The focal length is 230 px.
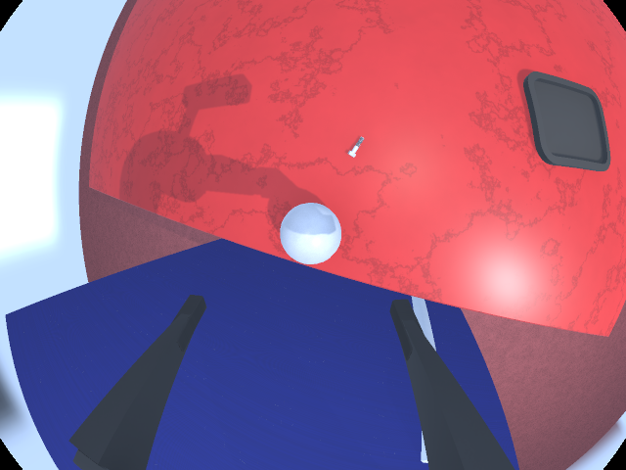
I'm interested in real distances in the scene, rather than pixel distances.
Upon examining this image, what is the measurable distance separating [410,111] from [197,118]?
0.253 meters

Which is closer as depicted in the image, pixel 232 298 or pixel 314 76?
pixel 314 76

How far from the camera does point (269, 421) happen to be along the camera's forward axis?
291 millimetres

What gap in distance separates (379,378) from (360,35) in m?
0.582

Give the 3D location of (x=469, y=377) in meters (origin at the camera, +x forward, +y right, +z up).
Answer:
(0.419, 0.398, -0.363)

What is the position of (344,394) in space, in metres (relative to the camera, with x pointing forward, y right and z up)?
(0.377, 0.062, -0.310)

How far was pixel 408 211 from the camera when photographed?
195 millimetres

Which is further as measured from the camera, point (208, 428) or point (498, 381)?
point (498, 381)

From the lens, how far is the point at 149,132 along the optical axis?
0.287 metres

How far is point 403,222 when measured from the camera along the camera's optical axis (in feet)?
0.649

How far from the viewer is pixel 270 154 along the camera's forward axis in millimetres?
227

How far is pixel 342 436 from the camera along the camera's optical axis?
0.281 metres

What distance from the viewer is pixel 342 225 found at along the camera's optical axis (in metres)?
0.217

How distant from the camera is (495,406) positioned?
0.310m

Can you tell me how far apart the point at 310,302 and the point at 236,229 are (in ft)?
1.655

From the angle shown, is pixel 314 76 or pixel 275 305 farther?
pixel 275 305

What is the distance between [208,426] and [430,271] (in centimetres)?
38.5
